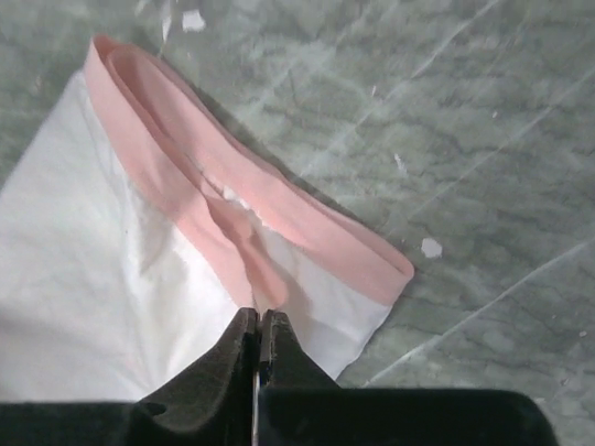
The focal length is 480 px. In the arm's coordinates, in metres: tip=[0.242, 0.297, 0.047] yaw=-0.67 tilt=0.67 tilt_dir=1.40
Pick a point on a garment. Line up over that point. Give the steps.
Garment: at (150, 231)
Going straight down, the gripper lands at: (299, 290)
Offset right in the image ≈ -0.057 m
Offset up in the image ≈ 0.020 m
Image right, in the arm's axes = (cos(yaw), sin(yaw)) = (cos(-0.67), sin(-0.67)) = (0.784, -0.621)
Image up, in the arm's axes = (-sin(yaw), cos(yaw)) = (0.621, 0.784)
Move = offset right × image right + offset up × image up = -0.057 × (0.784, -0.621) + 0.020 × (0.621, 0.784) = (-0.032, 0.051) m
New position = tip + move = (0.242, 0.297) + (-0.032, 0.051) = (0.210, 0.348) m
Distance to move = √((-0.032)² + 0.051²) = 0.060 m
Already lined up (within 0.02 m)? 0.060 ≥ 0.02, so no
